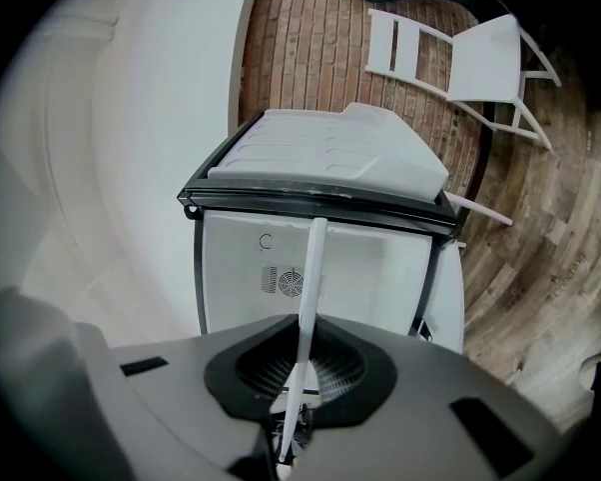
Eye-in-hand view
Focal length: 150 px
Tell me if point 353,183 is beyond 13cm from the camera.
Yes

What's the camera's distance to point 167,215 (cm)?
~81.0cm

how far apart point 170,230 and point 167,215
Measure in cm.
~11.8cm

Need depth of point 221,218 from the camera. Measure in cm.
~25.0cm

